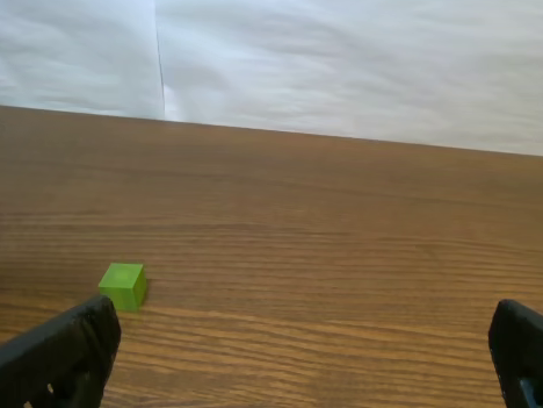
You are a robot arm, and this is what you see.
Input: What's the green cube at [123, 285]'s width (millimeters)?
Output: Roughly 36 mm.
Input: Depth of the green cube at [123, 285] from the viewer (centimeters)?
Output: It's about 29.8 cm away.
